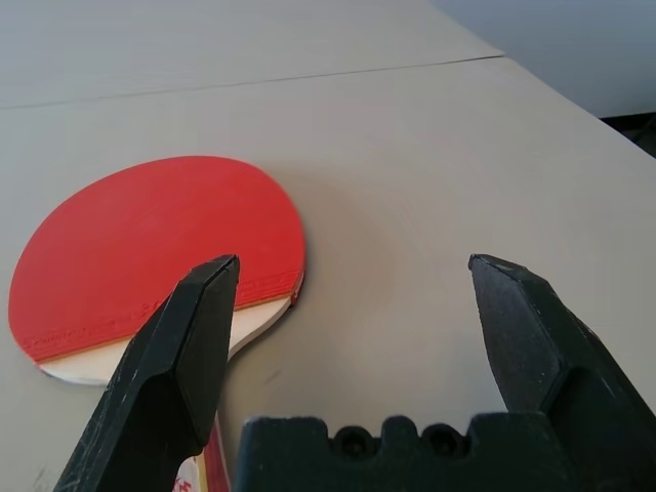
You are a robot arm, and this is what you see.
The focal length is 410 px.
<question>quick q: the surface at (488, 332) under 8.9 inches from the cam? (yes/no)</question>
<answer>Yes</answer>
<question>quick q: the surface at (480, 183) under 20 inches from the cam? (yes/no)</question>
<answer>Yes</answer>
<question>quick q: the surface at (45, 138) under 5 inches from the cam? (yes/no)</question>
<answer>No</answer>
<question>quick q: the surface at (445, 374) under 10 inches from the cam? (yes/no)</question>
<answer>Yes</answer>
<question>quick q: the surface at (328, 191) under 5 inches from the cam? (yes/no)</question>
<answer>No</answer>
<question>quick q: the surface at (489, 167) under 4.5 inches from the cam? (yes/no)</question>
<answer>No</answer>
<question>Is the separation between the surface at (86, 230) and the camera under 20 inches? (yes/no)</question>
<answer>Yes</answer>
